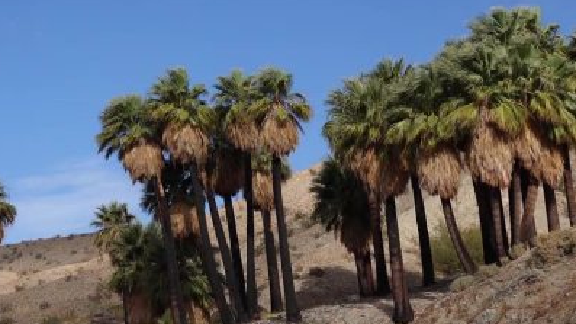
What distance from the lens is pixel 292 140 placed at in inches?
1708

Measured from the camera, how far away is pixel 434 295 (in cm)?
4494

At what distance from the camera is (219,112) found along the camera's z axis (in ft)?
152

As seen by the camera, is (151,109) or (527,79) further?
(151,109)

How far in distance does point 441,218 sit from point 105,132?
29825 millimetres

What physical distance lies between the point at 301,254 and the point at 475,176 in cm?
3694

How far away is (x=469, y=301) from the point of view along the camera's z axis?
34.4 meters

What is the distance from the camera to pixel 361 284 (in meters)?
54.3

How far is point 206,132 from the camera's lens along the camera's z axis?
46.2 meters

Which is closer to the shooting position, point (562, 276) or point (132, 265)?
point (562, 276)

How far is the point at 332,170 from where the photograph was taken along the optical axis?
175 feet

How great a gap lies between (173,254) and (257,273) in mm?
25604

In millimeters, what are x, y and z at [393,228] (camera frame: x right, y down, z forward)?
(4249, 2693, 39906)

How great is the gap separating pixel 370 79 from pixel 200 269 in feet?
56.4

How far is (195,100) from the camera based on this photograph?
151 ft

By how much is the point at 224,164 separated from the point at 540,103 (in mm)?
17274

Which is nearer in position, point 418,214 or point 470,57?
point 470,57

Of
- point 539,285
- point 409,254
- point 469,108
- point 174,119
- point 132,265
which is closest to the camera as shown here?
point 539,285

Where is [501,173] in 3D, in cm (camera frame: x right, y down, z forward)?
(783, 44, 3689)

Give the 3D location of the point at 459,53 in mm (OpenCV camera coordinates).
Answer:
(6705, -4269, 39400)

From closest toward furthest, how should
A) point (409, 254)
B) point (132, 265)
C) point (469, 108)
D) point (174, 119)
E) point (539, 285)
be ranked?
point (539, 285)
point (469, 108)
point (174, 119)
point (132, 265)
point (409, 254)

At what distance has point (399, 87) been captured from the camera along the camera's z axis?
40.1 metres

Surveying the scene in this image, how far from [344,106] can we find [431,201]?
1392 inches
